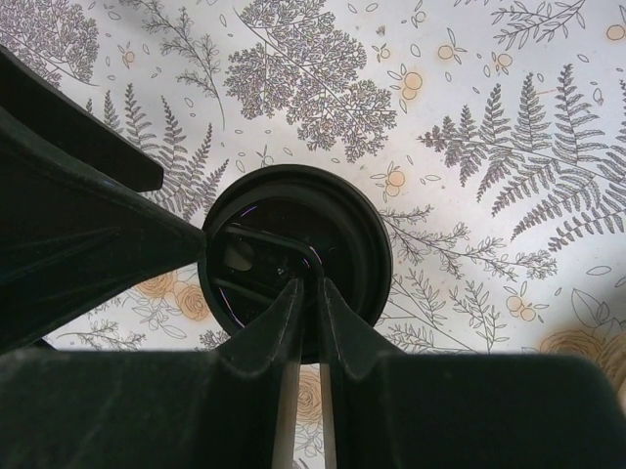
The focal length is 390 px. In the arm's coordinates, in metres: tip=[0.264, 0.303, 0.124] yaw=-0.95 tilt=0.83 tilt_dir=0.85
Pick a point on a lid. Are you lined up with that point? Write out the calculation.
Lid: pixel (293, 259)
Where the gripper would land, going straight down: (312, 286)
Offset right in the image ≈ -0.009 m
Offset up in the image ≈ 0.010 m
Image right, in the arm's axes = (cos(yaw), sin(yaw)) = (cos(-0.95), sin(-0.95)) = (0.582, -0.813)
Image up, in the arm's axes = (-sin(yaw), cos(yaw)) = (0.813, 0.582)
Move = offset right · image right + offset up · image up = -0.009 · (0.582, -0.813) + 0.010 · (0.813, 0.582) = (0.003, 0.013) m
New position = tip + move = (0.264, 0.303) + (0.003, 0.013) = (0.267, 0.316) m
Length of the move = √(0.003² + 0.013²) = 0.013 m
Lined up (within 0.02 m)? 0.013 < 0.02, so yes
